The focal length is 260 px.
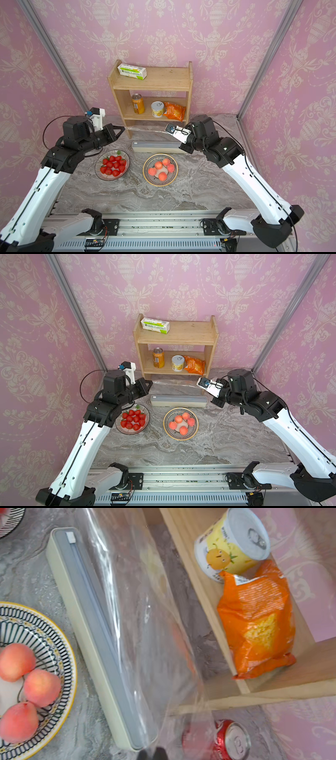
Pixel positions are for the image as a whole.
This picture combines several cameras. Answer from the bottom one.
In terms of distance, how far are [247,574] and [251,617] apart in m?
0.075

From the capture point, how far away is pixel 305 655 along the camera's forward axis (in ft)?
1.306

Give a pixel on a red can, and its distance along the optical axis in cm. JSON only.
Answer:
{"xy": [228, 744], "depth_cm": 42.0}

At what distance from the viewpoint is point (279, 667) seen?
375mm

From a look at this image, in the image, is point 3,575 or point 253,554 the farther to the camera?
point 3,575

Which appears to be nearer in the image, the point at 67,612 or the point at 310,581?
the point at 67,612

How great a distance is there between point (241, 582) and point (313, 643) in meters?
0.230

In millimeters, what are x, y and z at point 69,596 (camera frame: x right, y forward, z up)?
(-161, 410, 58)

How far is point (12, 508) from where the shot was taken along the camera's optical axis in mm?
419

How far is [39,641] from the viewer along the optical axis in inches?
15.66

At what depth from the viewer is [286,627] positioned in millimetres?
323

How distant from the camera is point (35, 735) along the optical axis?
0.355m

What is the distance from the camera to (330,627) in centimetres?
50.4

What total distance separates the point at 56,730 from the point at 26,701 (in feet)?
0.205

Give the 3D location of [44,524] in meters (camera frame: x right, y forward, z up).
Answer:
(-0.238, 0.469, 0.197)

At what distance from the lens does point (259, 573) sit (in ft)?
1.172

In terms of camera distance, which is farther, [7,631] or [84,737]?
[84,737]

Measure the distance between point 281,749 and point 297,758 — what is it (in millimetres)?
38
